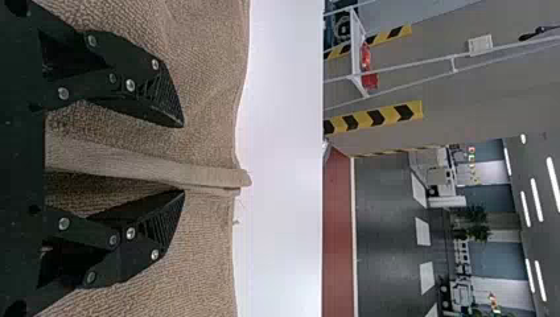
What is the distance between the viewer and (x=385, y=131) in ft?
7.09

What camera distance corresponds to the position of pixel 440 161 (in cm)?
694.2

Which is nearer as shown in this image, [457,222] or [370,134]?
[370,134]

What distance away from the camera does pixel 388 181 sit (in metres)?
4.35

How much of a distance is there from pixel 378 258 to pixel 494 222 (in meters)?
10.34

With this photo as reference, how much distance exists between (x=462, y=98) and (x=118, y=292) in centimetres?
201.5

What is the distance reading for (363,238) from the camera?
3.13 metres

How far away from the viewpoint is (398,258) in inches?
167.44

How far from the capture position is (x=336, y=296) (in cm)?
237.8

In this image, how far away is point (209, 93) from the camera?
0.23 meters

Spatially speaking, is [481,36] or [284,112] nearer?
[284,112]

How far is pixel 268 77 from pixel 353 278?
2.74m

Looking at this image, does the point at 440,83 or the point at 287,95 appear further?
the point at 440,83

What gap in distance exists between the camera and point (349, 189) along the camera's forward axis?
2890mm

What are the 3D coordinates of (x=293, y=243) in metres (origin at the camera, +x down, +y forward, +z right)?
(0.104, 0.346, 0.011)

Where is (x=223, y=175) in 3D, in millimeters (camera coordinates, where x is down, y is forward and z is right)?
(14, 226, -48)

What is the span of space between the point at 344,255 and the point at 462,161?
11.27m
